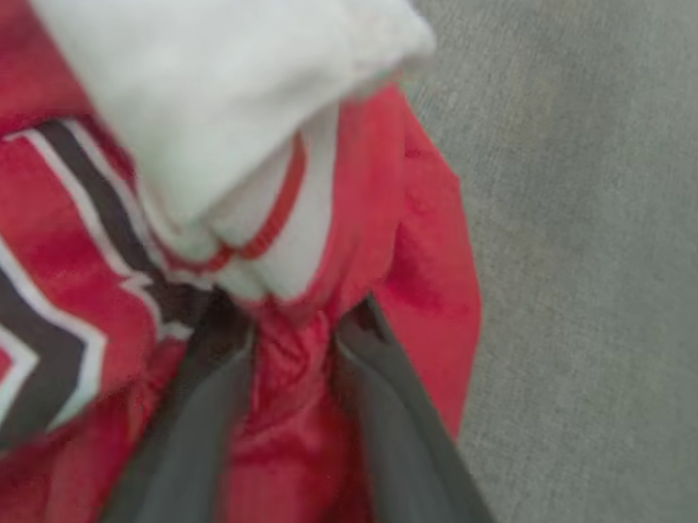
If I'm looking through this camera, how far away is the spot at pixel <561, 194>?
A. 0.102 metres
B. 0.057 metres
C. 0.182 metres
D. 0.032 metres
C. 0.182 metres
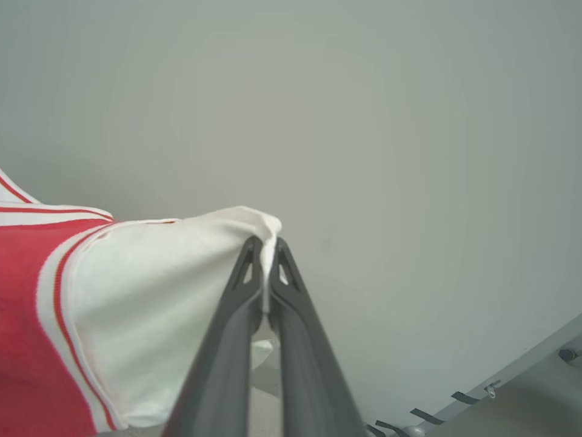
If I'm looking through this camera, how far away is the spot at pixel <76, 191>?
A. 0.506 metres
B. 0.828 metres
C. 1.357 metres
A. 0.506 metres
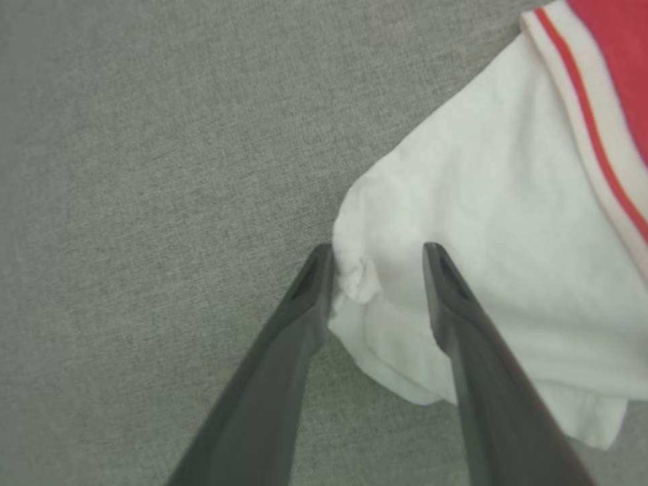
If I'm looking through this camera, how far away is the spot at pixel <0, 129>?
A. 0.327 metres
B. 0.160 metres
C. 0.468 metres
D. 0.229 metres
B. 0.160 metres
